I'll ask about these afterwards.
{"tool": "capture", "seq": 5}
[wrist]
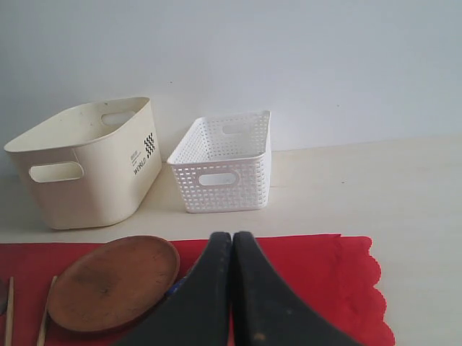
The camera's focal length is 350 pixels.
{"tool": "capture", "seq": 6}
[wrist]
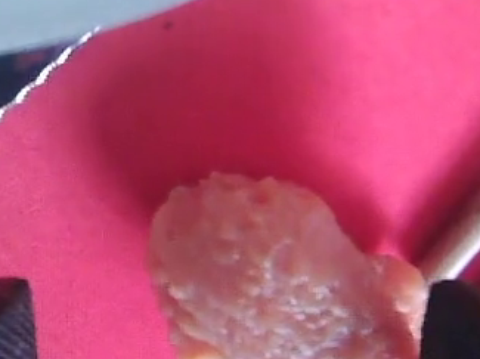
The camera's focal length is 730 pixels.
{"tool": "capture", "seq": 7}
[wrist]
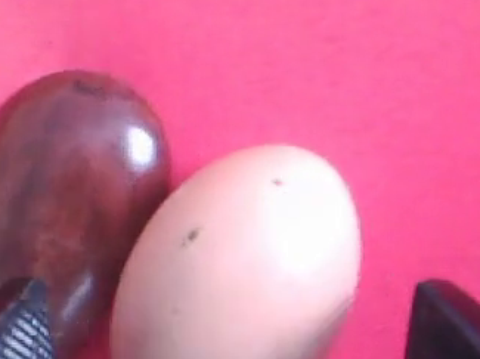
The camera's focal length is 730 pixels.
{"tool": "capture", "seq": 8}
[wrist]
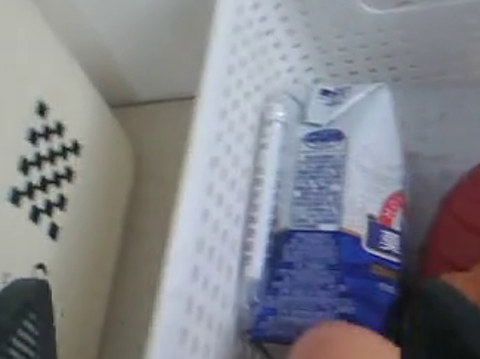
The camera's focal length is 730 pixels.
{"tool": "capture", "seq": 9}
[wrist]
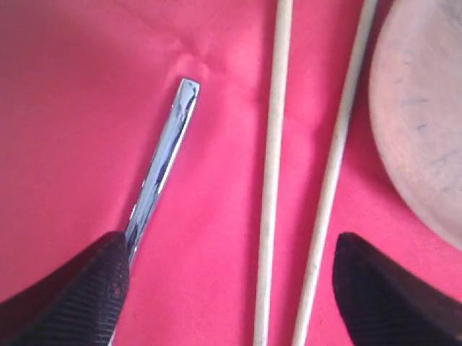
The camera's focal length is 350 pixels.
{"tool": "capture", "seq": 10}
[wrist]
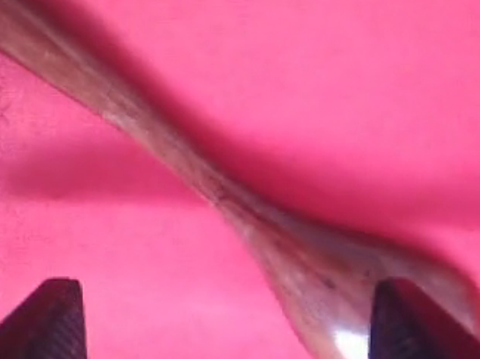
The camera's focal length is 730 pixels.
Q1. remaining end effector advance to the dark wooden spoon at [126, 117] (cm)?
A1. 5.1 cm

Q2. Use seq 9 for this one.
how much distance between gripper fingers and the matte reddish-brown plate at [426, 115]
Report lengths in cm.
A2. 10.0 cm

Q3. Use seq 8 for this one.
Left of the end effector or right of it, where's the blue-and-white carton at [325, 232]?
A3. Right

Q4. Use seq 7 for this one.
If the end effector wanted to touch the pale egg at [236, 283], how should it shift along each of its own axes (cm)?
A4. Right: 0.0 cm, then up: 0.8 cm, then forward: 0.2 cm

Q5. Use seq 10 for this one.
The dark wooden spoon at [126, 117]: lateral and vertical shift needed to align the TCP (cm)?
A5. Left: 2.3 cm, then up: 2.0 cm

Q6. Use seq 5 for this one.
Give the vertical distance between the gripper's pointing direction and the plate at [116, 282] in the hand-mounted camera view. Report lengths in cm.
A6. Down: 20.7 cm

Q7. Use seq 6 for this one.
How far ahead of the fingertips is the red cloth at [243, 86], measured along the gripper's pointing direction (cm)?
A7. 1.7 cm

